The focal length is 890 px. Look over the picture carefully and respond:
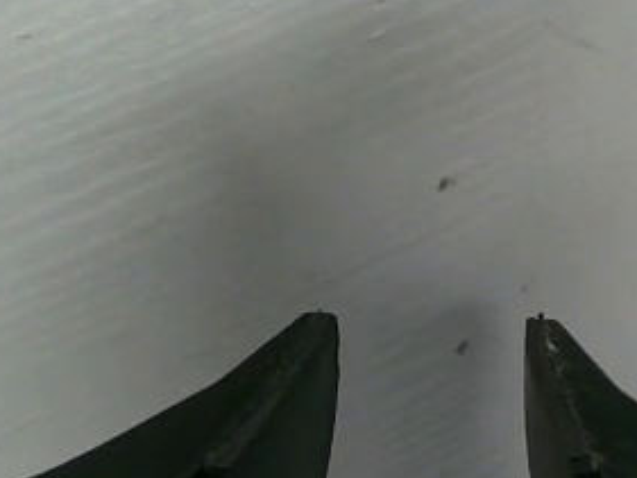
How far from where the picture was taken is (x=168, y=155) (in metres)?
0.16

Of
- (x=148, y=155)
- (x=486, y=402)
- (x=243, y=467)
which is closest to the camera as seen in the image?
(x=243, y=467)

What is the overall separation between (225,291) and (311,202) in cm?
2.3

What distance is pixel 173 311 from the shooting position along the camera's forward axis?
170mm

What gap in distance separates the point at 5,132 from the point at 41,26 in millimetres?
19

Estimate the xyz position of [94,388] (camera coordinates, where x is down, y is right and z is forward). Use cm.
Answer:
(2.8, -4.1, 17.3)

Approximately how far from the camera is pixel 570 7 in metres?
0.16

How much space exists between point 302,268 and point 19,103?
0.06m

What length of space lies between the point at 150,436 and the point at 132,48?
7.8 cm

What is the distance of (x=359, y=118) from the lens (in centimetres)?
16.2

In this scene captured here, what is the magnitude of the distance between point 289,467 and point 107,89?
7.5cm

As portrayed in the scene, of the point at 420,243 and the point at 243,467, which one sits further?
the point at 420,243

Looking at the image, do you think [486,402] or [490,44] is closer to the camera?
[490,44]

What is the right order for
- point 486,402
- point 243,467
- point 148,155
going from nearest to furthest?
point 243,467
point 148,155
point 486,402

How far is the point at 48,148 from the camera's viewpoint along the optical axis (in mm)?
157

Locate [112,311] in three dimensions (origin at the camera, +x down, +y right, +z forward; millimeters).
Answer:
(13, -37, 168)

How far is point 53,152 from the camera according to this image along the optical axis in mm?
158

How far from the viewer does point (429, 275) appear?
0.17 metres

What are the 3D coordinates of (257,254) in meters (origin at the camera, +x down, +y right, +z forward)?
(0.003, -0.011, 0.168)

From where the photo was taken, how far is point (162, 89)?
6.14 inches

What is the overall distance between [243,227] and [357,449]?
0.176 feet

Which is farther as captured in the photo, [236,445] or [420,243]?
[420,243]

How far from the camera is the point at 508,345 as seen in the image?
18.1 centimetres
